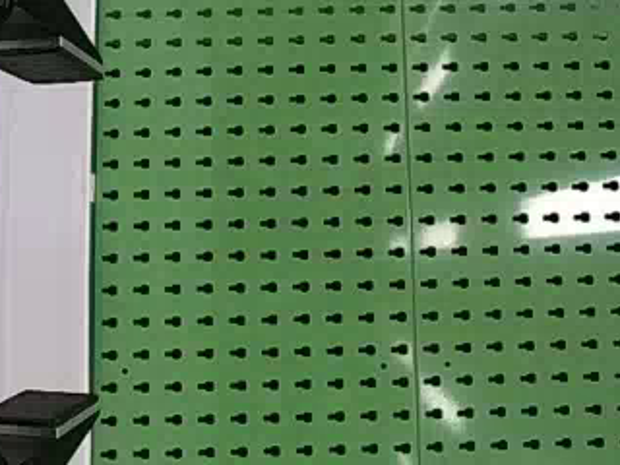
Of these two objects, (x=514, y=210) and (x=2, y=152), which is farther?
(x=514, y=210)

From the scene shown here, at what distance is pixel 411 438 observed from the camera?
0.65 metres

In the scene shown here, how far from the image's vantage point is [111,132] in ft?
2.26

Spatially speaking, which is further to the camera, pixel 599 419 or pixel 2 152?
pixel 599 419

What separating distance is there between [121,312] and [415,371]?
1.573ft

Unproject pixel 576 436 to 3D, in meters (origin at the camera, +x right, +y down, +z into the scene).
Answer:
(0.420, 0.322, 0.658)

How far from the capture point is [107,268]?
26.35 inches

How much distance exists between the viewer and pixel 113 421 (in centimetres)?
65.7

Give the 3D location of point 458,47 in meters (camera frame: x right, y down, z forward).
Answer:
(0.245, -0.306, 0.693)

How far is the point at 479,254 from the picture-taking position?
67.5 cm

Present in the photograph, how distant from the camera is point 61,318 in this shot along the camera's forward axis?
1.869ft

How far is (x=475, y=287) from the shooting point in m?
0.67

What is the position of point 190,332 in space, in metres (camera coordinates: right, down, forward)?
(-0.191, 0.159, 0.663)

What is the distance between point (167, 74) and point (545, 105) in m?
0.62

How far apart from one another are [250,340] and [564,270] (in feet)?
1.69

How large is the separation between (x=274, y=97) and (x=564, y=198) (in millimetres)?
500

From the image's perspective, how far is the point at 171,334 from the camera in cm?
66.3

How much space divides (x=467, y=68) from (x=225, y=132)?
0.41m

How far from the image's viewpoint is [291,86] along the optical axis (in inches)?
27.11

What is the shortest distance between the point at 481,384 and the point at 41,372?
63.3 cm

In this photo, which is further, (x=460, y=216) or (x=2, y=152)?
(x=460, y=216)
